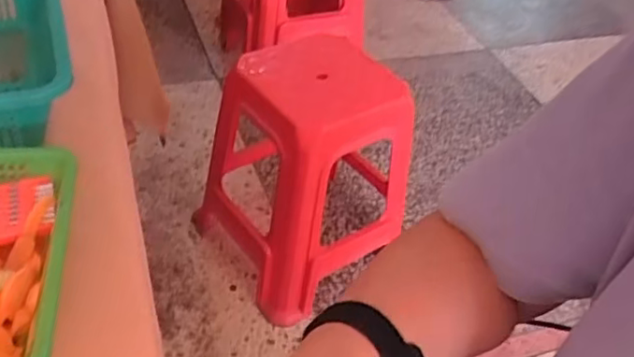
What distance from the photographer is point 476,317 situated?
1.305ft

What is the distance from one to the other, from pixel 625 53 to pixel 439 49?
86.52 inches

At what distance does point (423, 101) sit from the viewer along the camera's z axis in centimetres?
211.2

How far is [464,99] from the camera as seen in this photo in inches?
85.27

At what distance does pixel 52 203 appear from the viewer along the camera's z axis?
0.519 meters

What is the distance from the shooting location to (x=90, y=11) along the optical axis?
866mm

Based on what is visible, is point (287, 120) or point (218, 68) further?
point (218, 68)

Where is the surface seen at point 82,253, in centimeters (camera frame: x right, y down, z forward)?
(-20.0, 6.4, 53.9)

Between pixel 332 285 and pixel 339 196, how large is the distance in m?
0.308

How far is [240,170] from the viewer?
5.627 ft

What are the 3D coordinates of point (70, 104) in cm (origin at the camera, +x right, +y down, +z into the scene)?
(-26.5, -8.0, 67.9)

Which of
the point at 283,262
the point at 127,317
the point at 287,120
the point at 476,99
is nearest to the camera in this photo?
the point at 127,317

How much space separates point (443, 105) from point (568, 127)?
178.2 centimetres

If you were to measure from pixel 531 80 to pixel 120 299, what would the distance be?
2.064 meters

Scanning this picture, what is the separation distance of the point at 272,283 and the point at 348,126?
15.24 inches

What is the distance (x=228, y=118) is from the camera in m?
1.288

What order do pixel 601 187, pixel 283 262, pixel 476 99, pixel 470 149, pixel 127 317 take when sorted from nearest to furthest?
pixel 601 187
pixel 127 317
pixel 283 262
pixel 470 149
pixel 476 99

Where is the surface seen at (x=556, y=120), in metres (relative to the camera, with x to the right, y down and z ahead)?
(0.137, -0.033, 0.360)

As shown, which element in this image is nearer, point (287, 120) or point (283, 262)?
point (287, 120)

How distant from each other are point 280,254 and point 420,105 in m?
0.972

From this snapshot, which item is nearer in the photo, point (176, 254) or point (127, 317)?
point (127, 317)

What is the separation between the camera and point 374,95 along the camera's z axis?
3.985 feet

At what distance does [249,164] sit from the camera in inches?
66.61
